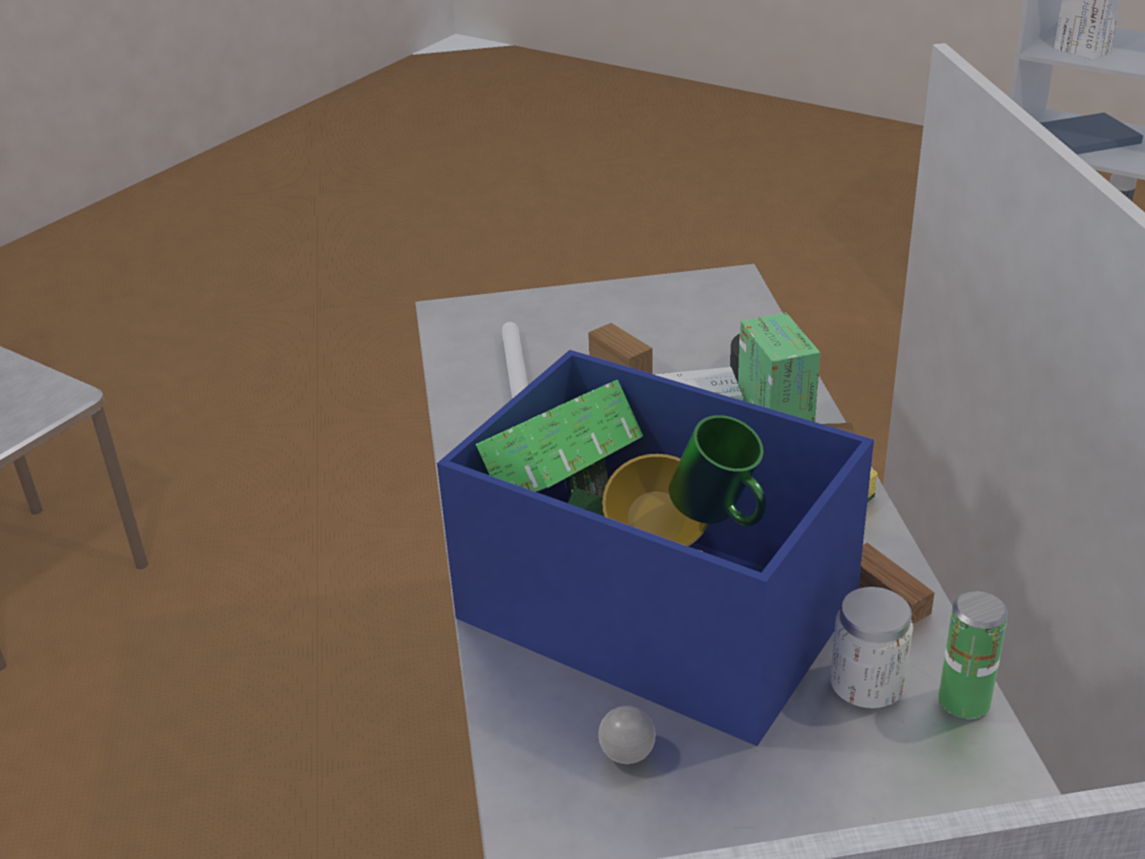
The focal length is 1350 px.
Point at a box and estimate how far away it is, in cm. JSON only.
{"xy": [562, 439], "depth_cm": 144.3}
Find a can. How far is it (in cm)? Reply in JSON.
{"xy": [972, 654], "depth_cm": 132.7}
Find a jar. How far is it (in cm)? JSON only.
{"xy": [871, 647], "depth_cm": 134.7}
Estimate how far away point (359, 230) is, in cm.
442.2
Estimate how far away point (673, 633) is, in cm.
134.5
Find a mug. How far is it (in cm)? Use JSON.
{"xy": [713, 482], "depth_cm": 136.8}
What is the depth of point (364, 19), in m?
5.514
